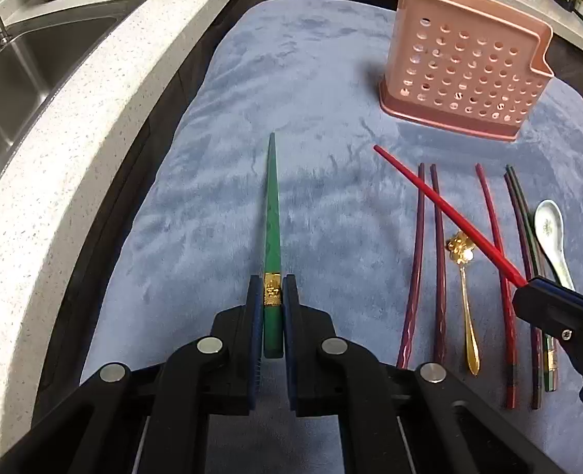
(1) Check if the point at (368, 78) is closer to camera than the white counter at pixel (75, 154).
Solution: No.
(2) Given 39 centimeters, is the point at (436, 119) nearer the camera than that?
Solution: Yes.
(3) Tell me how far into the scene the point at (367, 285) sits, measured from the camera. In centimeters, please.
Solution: The point at (367, 285) sits about 23.5 centimeters away.
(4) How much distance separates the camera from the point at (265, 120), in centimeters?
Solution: 30.4 centimeters or so.
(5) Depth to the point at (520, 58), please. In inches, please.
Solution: It's roughly 8.3 inches from the lens.
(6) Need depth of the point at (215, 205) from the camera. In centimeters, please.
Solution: Maybe 25.9 centimeters.
